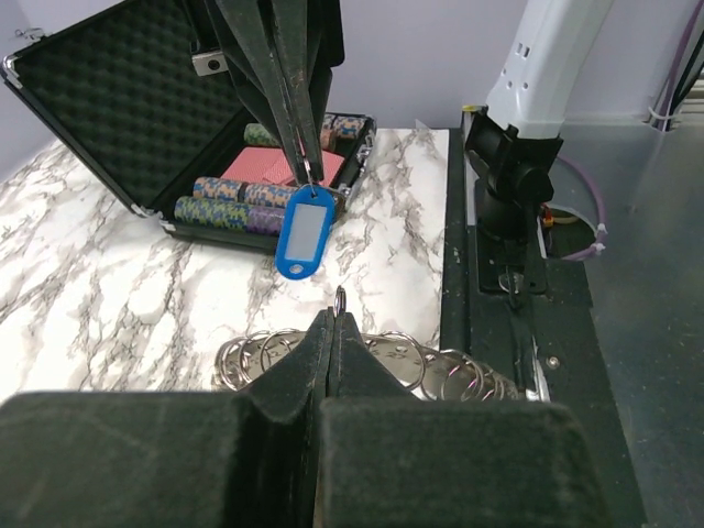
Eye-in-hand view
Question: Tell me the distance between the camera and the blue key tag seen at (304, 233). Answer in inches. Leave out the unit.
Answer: 7

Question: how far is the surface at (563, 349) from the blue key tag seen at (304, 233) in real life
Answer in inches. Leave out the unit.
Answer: 13

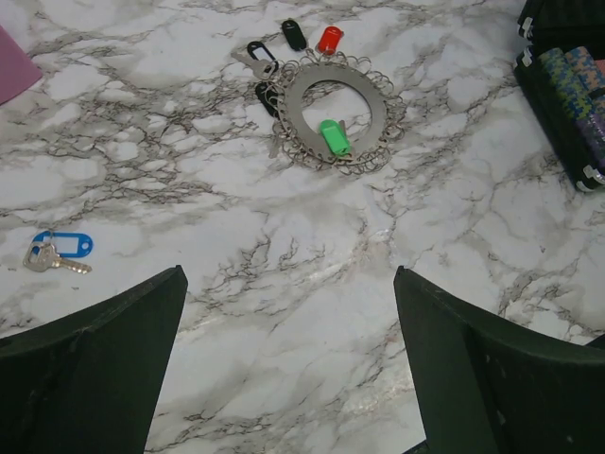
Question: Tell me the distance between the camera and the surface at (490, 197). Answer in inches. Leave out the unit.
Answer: 17

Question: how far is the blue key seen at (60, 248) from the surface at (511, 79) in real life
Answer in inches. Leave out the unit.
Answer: 23

